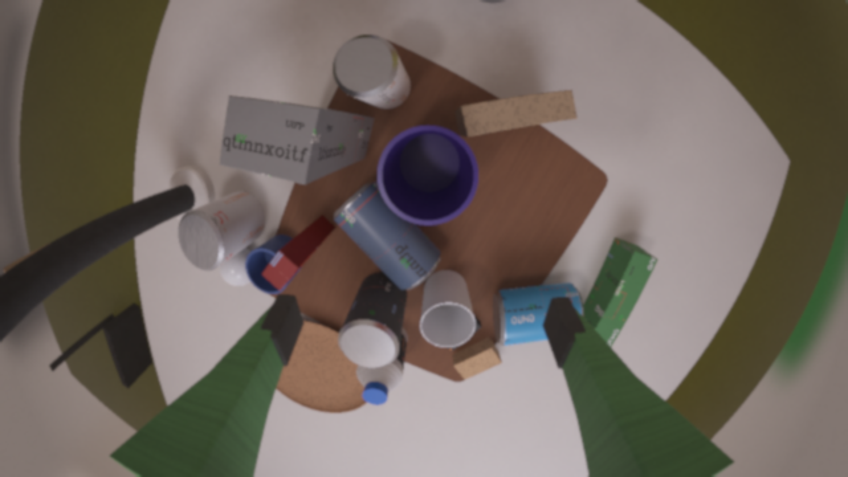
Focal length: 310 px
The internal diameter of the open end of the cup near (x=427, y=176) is 8 cm.
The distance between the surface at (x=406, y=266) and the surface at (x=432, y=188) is 10 cm.
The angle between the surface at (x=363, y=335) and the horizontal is 0 deg.
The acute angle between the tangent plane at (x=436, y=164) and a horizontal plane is 0 deg.
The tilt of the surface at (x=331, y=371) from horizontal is 0 deg.
